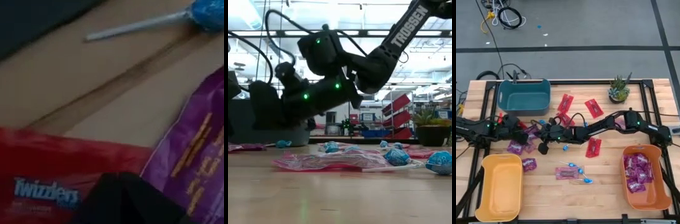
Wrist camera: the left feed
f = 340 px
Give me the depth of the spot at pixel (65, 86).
6.1 in.

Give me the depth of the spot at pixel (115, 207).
3.1 in.

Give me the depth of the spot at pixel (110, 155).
5.7 in.

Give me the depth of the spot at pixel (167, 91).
6.4 in.

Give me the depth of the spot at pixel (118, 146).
5.7 in.

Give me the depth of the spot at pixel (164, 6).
7.1 in.

